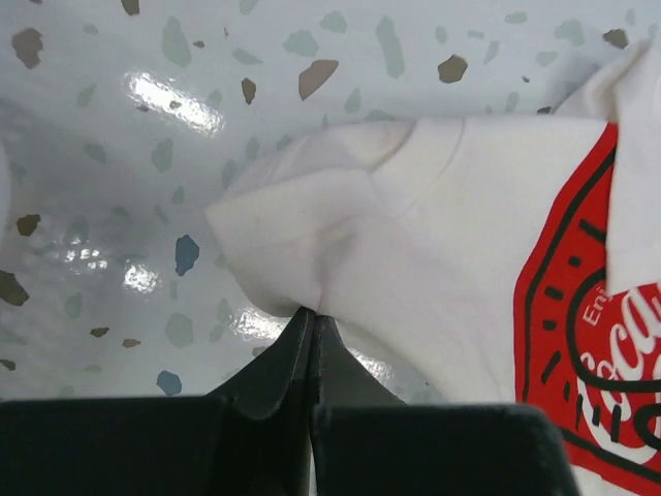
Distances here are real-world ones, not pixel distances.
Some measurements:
* **est. distance the spot at pixel (278, 166) to the spot at pixel (296, 192):** 0.7 inches
* **dist the spot at pixel (623, 413) to the spot at pixel (533, 382):** 2.6 inches
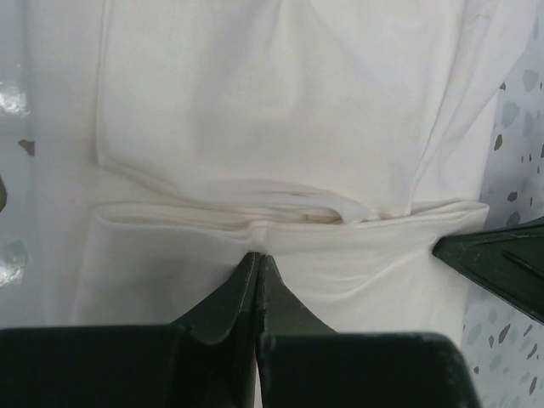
* **est. distance the spot at pixel (528, 137) to the spot at pixel (202, 346):** 12.0 inches
* **dist the spot at pixel (139, 66) to the spot at pixel (167, 290):** 3.5 inches
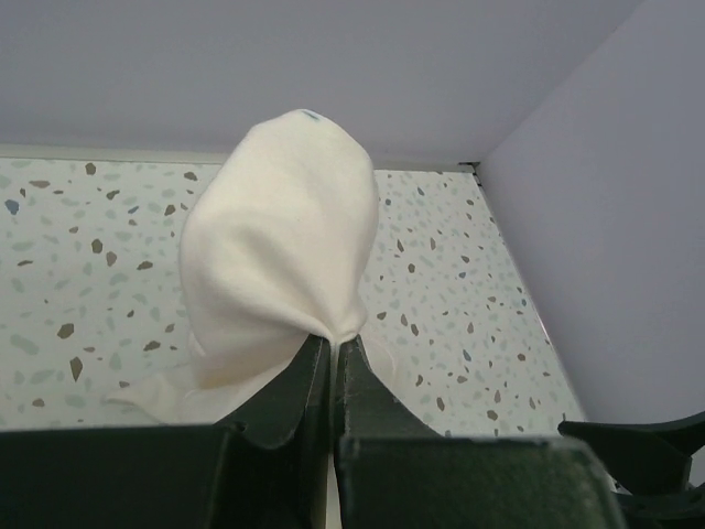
* **est. distance the spot at pixel (502, 69) to the spot at pixel (404, 376):** 20.8 inches
* **dist the spot at pixel (671, 501) to the spot at pixel (296, 358):** 10.6 inches
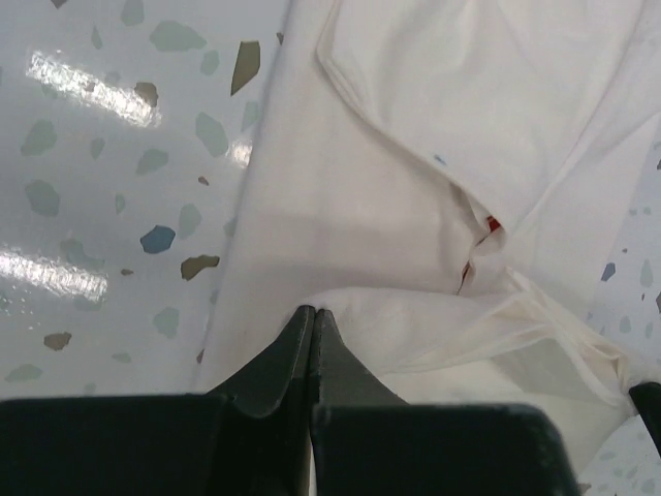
* **est. distance the spot at pixel (495, 159) to the spot at pixel (475, 450):** 8.5 inches
* **dist the spot at pixel (566, 83) to the spot at pixel (392, 223):** 5.6 inches
